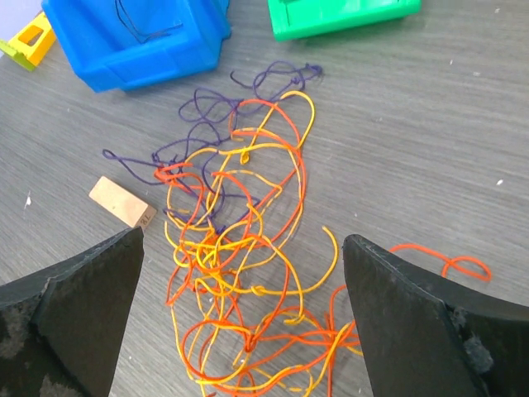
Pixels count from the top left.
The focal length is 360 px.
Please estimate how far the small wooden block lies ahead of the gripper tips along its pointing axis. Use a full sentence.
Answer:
The axial distance from the jaws to the small wooden block is 10.8 centimetres.
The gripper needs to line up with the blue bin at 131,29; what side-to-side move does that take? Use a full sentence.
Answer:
The lateral move that lines the hand up with the blue bin at 131,29 is 14.4 centimetres to the left.
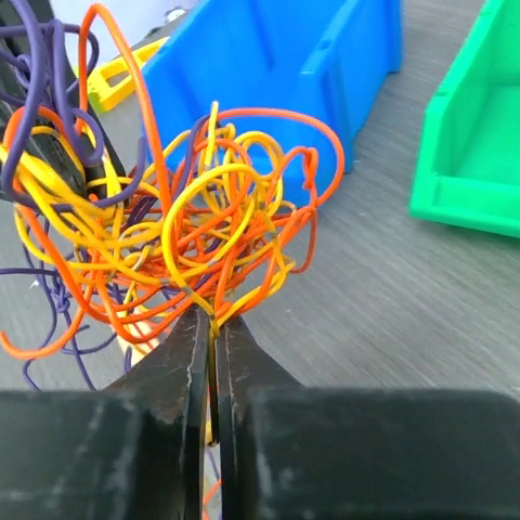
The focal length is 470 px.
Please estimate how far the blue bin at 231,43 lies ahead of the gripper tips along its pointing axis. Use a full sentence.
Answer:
The axial distance from the jaws to the blue bin is 35.7 centimetres.
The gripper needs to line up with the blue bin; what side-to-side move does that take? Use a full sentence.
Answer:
The lateral move that lines the hand up with the blue bin is 1.0 centimetres to the right.
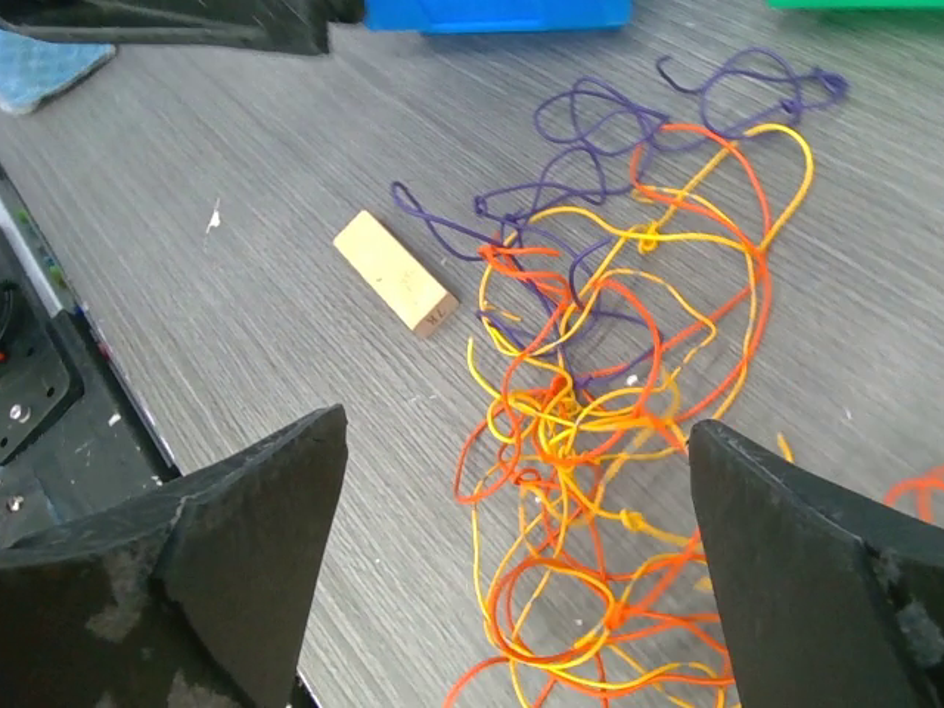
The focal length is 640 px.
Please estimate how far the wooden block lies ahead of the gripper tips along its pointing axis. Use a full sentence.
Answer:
The axial distance from the jaws to the wooden block is 13.7 centimetres.
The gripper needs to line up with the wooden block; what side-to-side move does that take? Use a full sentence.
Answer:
The lateral move that lines the hand up with the wooden block is 5.5 centimetres to the left.
